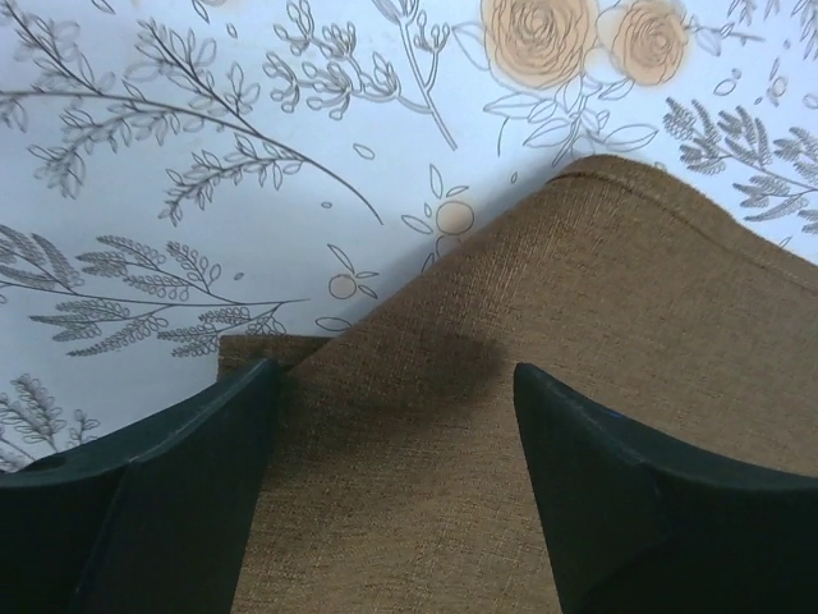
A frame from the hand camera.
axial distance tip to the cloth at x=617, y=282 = 32 mm.
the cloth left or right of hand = Right.
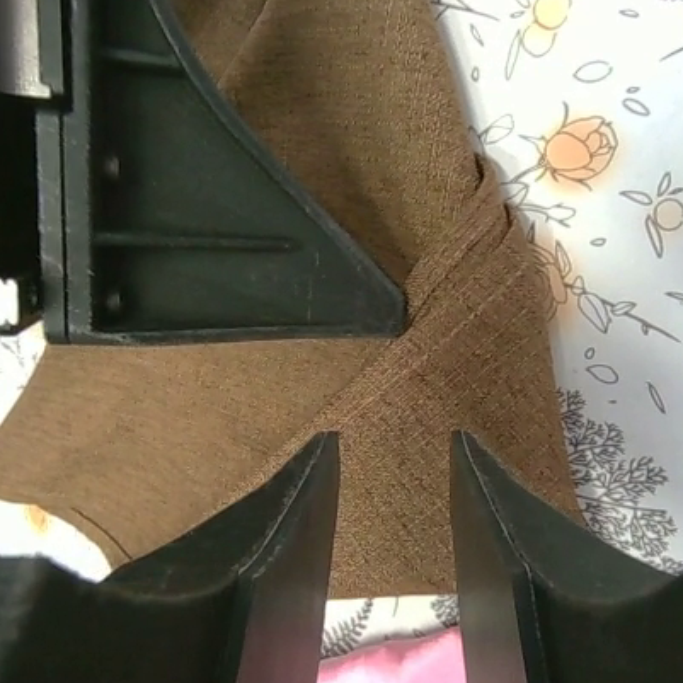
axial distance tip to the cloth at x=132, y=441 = 84 mm.
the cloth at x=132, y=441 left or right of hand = Left.
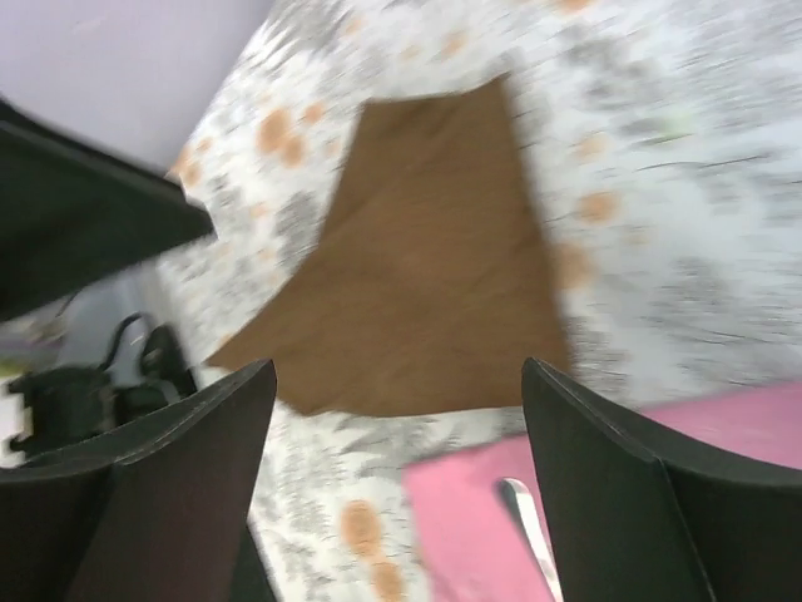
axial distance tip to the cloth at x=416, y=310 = 144 mm.
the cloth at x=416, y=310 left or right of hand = Right.
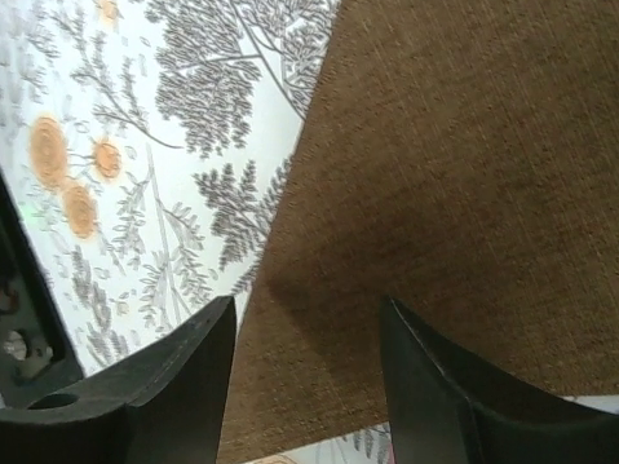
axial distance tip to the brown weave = 21 mm.
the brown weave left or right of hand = Right.
